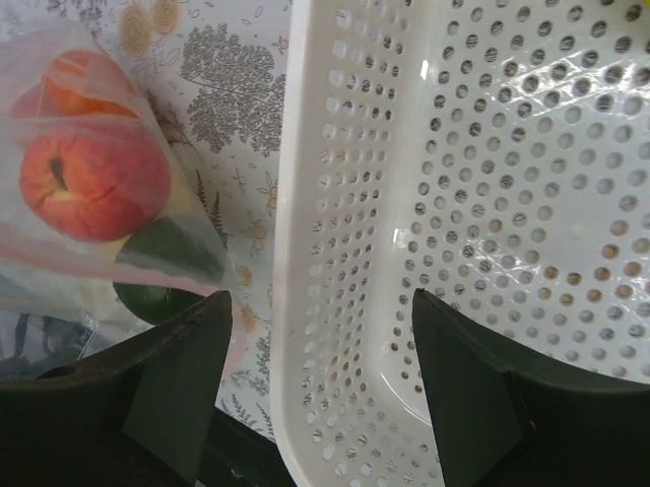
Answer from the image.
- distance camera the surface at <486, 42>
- roughly 19.3 cm
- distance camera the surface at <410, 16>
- roughly 19.8 cm
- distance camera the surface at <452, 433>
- roughly 10.2 cm
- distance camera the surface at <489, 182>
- roughly 21.0 cm
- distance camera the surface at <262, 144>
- roughly 28.6 cm
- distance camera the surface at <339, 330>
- roughly 24.1 cm
